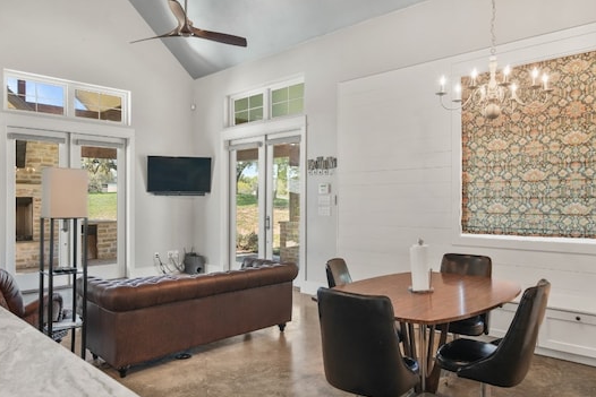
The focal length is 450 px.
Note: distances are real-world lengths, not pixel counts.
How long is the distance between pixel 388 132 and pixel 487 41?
1.37 m

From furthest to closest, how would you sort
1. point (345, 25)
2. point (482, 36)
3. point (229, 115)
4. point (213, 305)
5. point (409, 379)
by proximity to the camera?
point (229, 115), point (345, 25), point (482, 36), point (213, 305), point (409, 379)

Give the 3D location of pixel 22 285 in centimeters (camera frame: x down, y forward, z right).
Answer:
(118, 596, -373)

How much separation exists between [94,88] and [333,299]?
604cm

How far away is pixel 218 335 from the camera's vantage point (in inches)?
152

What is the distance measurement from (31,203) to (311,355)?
4.56m

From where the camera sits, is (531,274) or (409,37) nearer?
(531,274)

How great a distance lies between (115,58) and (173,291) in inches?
194

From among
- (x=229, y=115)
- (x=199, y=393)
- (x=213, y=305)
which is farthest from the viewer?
(x=229, y=115)

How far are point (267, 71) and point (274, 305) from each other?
3.91 metres

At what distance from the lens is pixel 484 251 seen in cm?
458

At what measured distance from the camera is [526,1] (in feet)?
14.3

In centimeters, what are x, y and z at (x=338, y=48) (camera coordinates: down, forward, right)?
(-195, 591, 52)

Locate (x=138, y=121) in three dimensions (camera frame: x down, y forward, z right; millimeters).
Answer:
(-1254, 7284, -2595)

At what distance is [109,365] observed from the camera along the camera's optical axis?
11.8 feet

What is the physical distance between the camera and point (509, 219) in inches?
176

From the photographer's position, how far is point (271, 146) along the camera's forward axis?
6960 millimetres

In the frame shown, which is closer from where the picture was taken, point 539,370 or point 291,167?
point 539,370

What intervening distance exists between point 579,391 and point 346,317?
2.17 meters

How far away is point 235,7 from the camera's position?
6214 millimetres

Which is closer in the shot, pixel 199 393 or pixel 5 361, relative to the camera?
pixel 5 361

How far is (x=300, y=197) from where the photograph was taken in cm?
637

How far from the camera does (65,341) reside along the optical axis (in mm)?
4129
